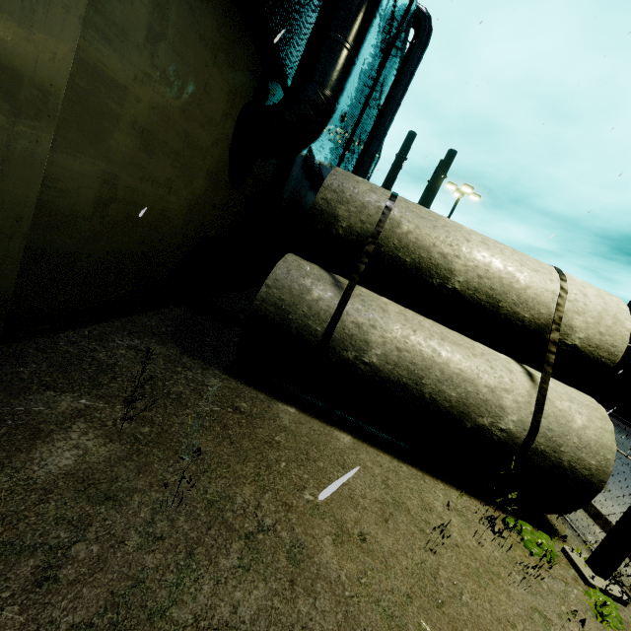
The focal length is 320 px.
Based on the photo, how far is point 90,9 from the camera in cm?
288

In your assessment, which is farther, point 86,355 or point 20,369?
point 86,355

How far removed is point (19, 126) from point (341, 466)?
15.0 ft

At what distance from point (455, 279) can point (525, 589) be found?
3.88 meters

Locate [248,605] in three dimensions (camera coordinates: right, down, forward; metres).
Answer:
(-0.44, 1.90, 2.06)

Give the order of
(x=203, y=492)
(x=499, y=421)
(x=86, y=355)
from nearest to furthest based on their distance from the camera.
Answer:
1. (x=203, y=492)
2. (x=86, y=355)
3. (x=499, y=421)

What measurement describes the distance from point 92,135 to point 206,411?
10.9 feet

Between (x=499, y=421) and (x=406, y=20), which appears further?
(x=406, y=20)

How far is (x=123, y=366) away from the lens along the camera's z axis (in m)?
3.81

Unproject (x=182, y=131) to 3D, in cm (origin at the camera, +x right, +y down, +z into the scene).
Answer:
(-199, -275, 473)

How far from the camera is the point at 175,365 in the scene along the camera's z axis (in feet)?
14.3

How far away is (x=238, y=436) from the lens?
3.55 m

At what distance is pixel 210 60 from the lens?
15.1 feet

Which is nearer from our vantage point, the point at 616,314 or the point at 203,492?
the point at 203,492

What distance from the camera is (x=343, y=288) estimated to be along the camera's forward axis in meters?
4.91

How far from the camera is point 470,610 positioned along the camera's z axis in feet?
9.11

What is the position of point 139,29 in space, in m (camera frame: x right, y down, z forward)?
(-1.89, -3.08, 3.39)

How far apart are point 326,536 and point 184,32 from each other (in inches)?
233

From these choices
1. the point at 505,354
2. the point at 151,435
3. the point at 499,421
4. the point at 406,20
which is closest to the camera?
the point at 151,435

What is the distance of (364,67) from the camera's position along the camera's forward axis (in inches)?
509

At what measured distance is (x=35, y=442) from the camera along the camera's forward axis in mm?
2451

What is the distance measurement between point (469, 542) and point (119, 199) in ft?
19.8

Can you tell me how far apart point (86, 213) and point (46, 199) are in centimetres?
52
